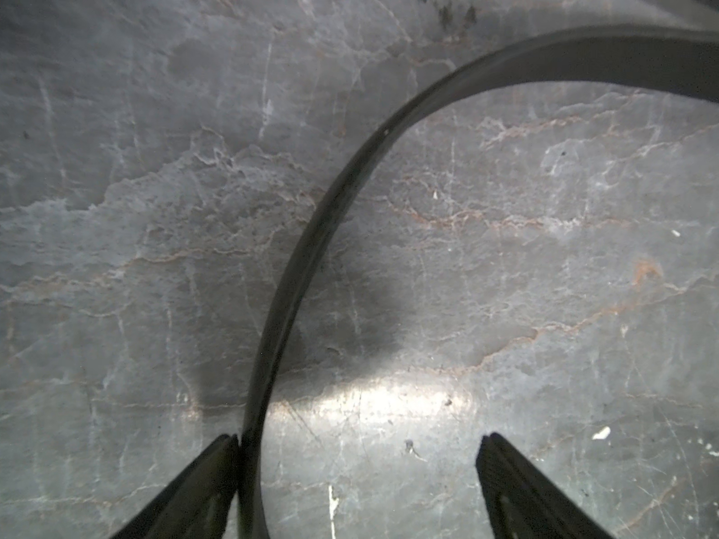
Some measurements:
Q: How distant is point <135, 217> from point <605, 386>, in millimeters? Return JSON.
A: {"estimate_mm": 223}
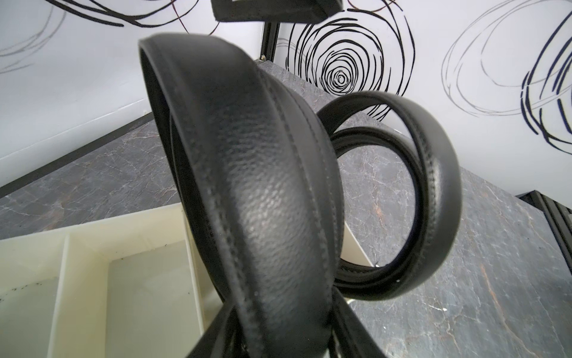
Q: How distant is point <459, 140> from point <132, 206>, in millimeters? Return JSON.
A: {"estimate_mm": 639}
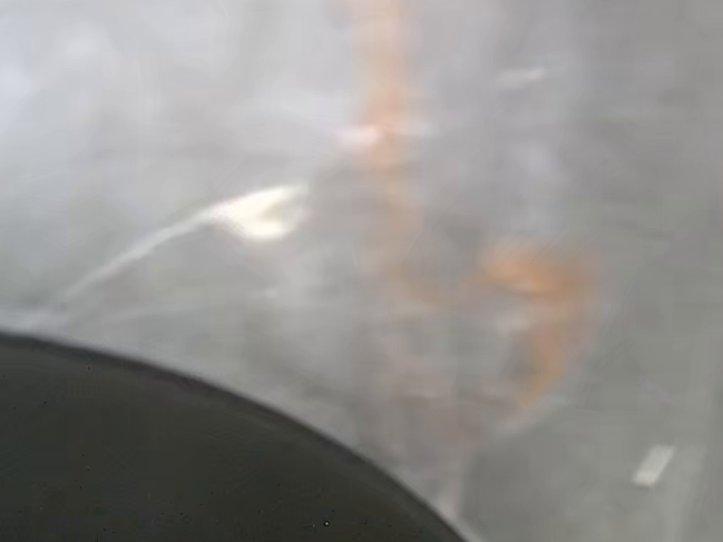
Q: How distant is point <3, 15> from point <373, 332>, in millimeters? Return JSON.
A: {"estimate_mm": 44}
